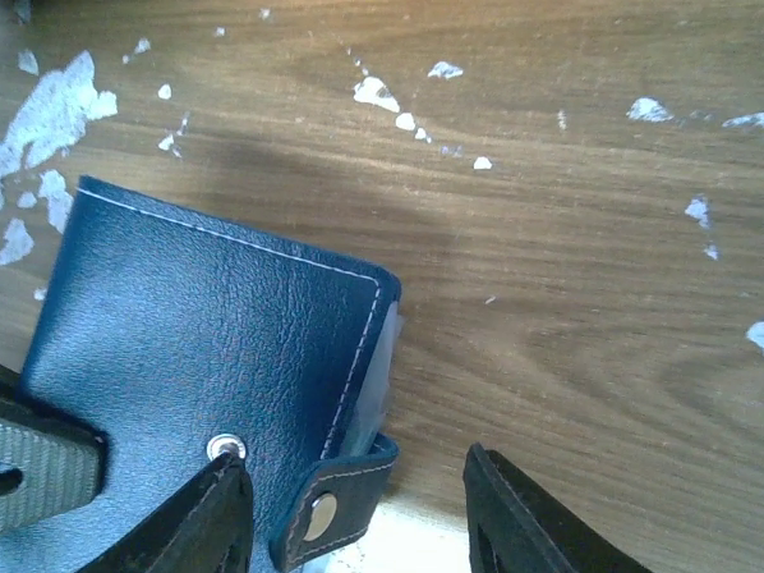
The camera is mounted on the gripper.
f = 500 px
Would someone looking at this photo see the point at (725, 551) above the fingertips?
no
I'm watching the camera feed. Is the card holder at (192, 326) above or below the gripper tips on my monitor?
above
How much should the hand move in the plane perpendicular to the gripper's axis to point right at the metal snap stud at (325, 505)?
left 7 mm and down 8 mm
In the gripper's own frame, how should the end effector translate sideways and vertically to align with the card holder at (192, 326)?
left 36 mm and up 20 mm
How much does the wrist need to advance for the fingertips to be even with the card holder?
24 mm
